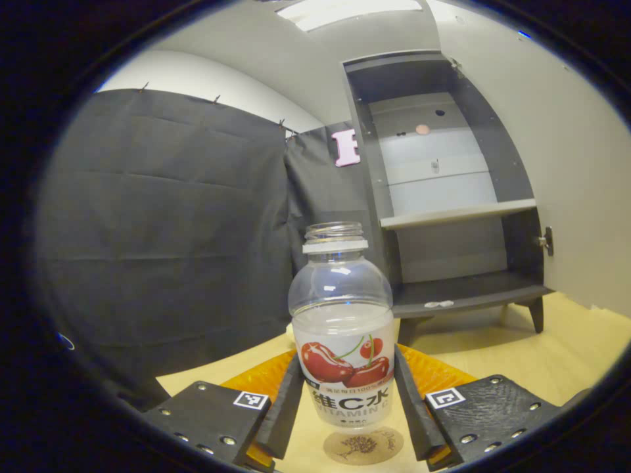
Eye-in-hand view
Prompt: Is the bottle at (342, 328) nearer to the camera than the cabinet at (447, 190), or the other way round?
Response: the bottle

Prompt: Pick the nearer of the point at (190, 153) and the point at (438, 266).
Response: the point at (438, 266)

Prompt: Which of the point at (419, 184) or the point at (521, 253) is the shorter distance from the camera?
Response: the point at (521, 253)

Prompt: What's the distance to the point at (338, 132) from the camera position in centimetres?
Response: 119.3 centimeters

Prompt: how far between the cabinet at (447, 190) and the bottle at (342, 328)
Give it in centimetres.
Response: 66.0 centimeters

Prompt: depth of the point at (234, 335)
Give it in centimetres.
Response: 84.9 centimeters

